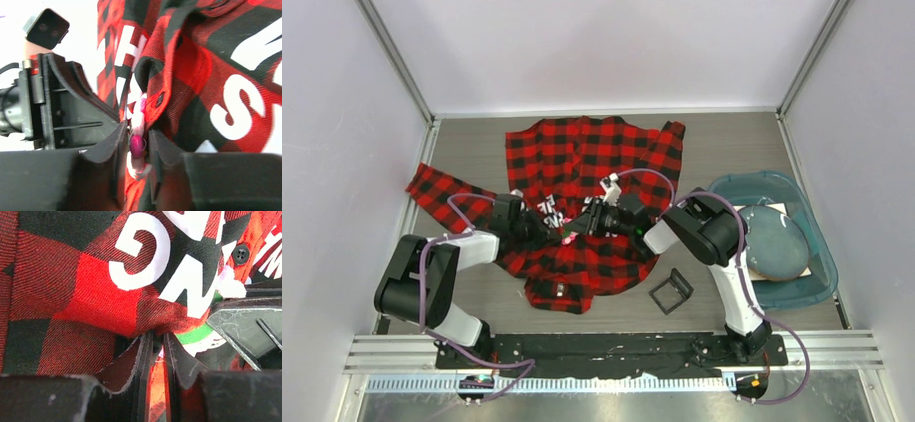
How far is the garment at (87, 279) from the point at (264, 361)?
Answer:
14.2cm
How far is the point at (102, 341) from the brooch at (208, 335)?
Answer:
6.8cm
How far is the point at (229, 294) from the point at (156, 348)?
Answer:
5.8cm
How far is the point at (51, 277) from the point at (156, 263)?
Answer:
4.1cm
Depth to the garment at (87, 279), please.
Answer:
9.6cm
